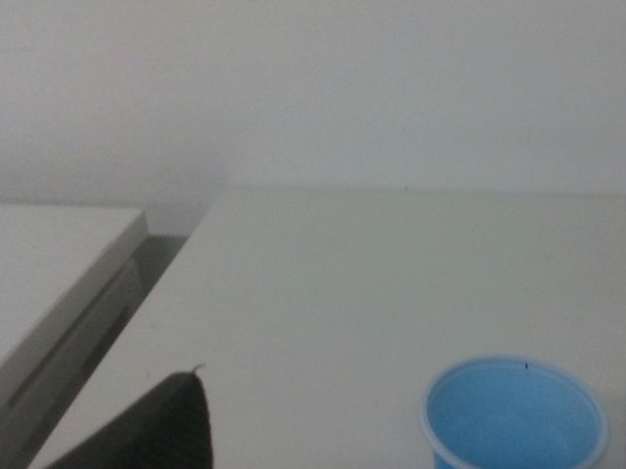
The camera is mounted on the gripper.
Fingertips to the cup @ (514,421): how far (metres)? roughly 0.20 m
